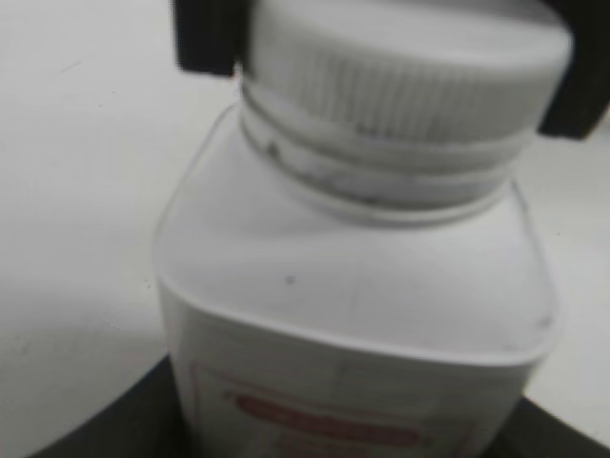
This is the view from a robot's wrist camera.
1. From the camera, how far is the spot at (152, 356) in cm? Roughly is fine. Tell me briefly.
It's 16 centimeters away.
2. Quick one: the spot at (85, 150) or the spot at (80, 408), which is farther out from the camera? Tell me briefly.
Farther: the spot at (85, 150)
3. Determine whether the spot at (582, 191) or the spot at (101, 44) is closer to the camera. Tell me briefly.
Going with the spot at (582, 191).
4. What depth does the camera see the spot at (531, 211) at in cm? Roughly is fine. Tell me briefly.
I'd estimate 24 centimeters.
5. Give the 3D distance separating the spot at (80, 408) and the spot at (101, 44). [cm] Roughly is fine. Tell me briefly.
Roughly 31 centimeters.
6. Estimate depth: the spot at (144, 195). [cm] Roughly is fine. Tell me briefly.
I'd estimate 23 centimeters.
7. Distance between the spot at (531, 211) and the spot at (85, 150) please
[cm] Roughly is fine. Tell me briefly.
I'd say 24 centimeters.
